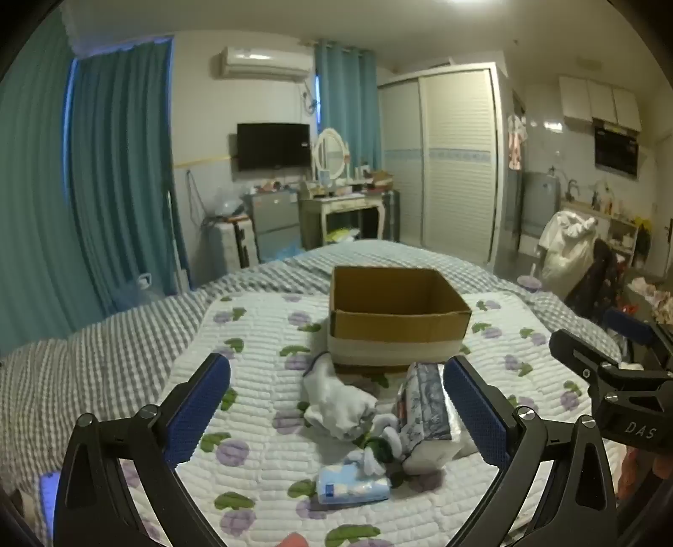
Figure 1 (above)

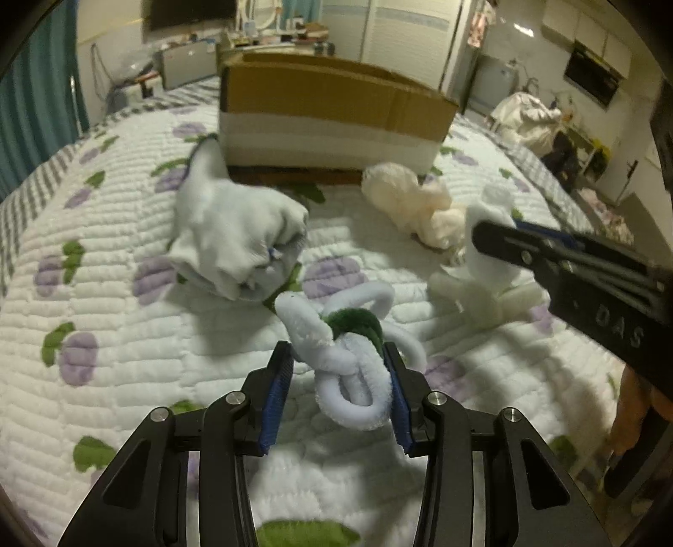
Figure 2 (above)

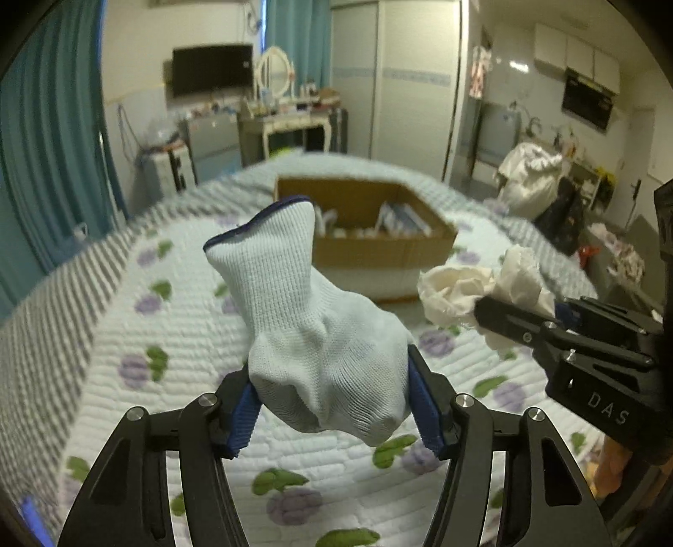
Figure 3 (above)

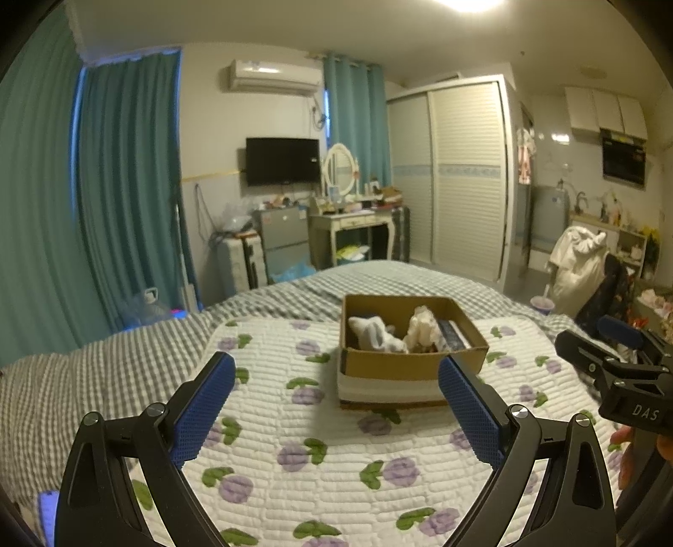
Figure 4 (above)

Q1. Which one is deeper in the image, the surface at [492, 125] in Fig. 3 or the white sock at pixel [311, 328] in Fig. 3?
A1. The surface at [492, 125] in Fig. 3.

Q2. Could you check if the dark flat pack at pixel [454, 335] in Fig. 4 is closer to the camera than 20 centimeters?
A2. No.

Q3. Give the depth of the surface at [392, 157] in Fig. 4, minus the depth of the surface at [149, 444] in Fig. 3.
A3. 283.3 centimeters.

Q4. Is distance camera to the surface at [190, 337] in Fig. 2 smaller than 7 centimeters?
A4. No.

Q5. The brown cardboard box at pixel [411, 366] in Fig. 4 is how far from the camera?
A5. Around 31.7 centimeters.

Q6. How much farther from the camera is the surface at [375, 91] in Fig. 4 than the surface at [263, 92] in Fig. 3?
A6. 63.9 centimeters.

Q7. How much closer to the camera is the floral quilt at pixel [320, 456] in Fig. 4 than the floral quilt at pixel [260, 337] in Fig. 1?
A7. 17.6 centimeters.

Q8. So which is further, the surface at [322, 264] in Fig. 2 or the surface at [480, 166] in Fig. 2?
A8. The surface at [480, 166] in Fig. 2.

